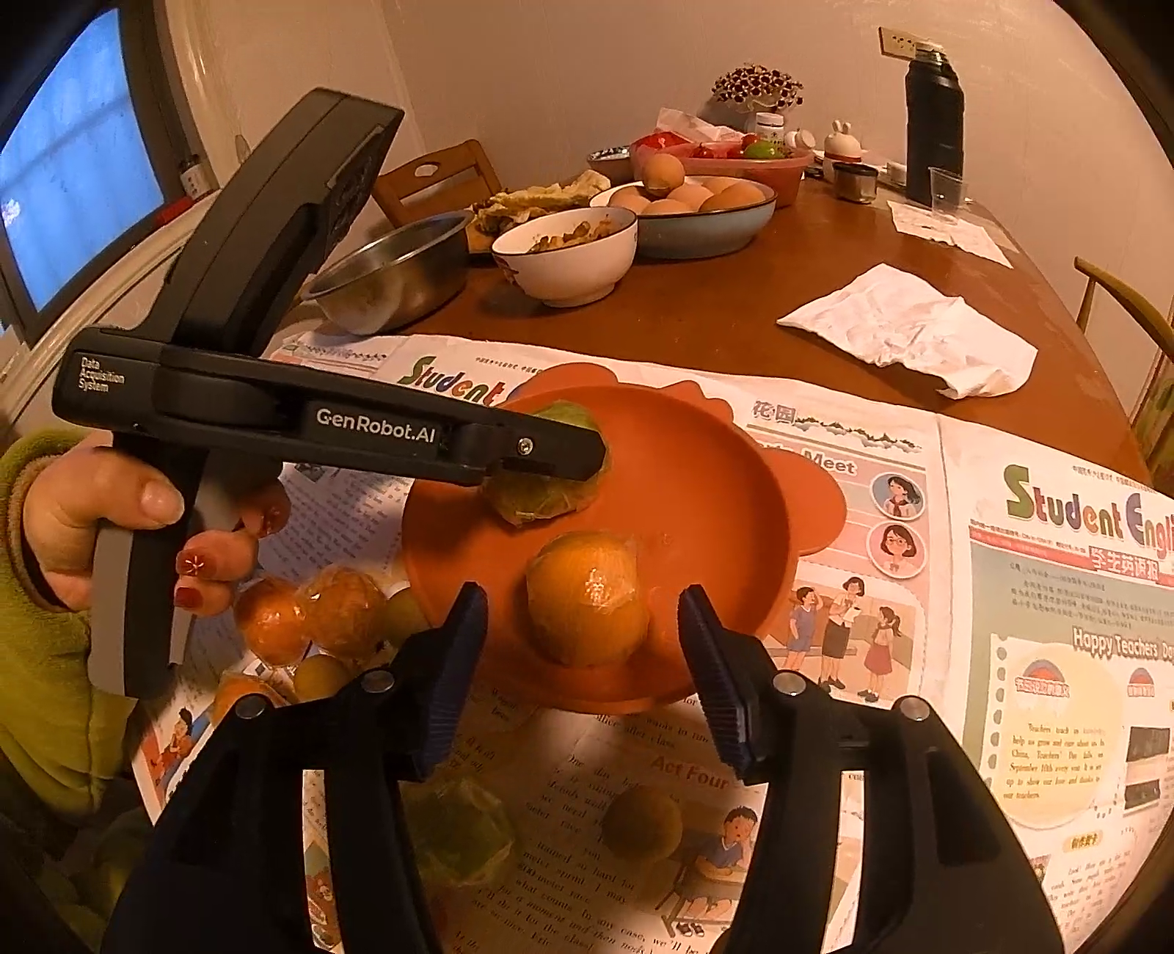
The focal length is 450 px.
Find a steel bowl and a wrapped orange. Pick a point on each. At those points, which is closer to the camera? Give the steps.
Steel bowl: pixel (389, 272), depth ≈ 32.2 cm
Wrapped orange: pixel (588, 599), depth ≈ 12.3 cm
Compare the depths: 12.3 < 32.2
Answer: wrapped orange
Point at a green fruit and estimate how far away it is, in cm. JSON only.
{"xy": [547, 500], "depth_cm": 17.2}
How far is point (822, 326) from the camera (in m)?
0.251
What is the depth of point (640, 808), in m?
0.098
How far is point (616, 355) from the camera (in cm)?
27.3
